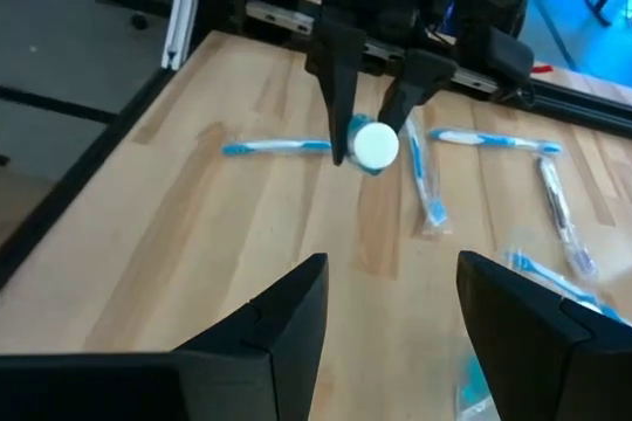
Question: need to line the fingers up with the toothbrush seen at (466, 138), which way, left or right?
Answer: right

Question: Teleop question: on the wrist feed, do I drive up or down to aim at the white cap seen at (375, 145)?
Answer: up

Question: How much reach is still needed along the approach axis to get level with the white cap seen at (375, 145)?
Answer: ~9 cm

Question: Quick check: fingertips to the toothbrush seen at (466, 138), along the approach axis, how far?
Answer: ~38 cm

